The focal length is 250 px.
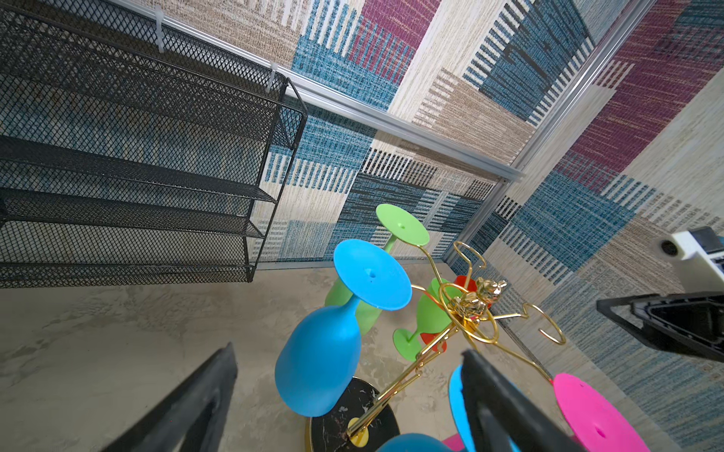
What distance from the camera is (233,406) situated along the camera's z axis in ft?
1.20

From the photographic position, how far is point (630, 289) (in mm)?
618

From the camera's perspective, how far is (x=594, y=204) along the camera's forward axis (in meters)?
0.68

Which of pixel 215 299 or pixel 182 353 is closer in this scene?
pixel 182 353

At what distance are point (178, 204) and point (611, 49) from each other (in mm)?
1093

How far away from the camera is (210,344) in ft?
1.37

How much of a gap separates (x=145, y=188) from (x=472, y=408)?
0.51 metres

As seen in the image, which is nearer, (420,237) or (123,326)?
(420,237)

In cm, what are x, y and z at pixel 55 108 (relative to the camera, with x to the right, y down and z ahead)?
(-37.8, -13.3, 32.7)

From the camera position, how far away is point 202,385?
73mm

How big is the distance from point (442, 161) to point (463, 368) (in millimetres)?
674

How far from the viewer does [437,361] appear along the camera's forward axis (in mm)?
582

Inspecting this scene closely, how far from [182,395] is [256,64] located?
379 mm

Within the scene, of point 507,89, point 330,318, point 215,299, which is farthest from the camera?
point 507,89

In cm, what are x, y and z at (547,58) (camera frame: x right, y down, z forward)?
(49.3, -36.7, 62.1)

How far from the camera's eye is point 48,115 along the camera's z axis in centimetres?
32.8

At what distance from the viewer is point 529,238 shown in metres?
0.80

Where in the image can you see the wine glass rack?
[470, 305]
